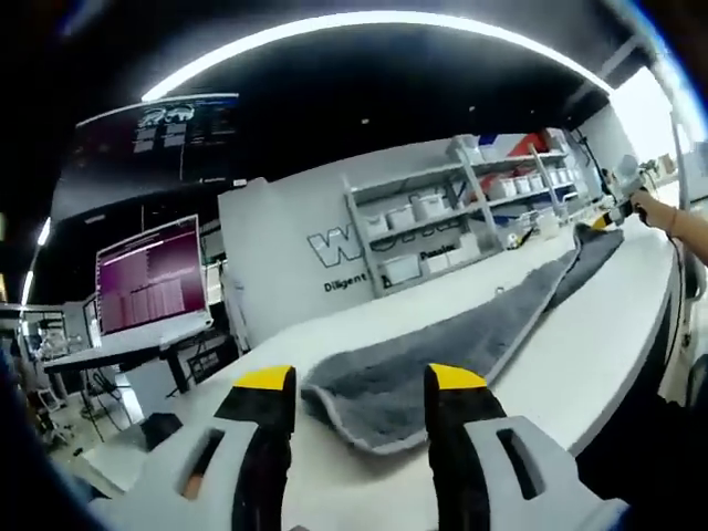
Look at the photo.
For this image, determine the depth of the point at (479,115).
~2.74 metres

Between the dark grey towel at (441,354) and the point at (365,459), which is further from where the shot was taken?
The dark grey towel at (441,354)

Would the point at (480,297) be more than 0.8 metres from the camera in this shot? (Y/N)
N

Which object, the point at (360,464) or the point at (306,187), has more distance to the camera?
The point at (306,187)

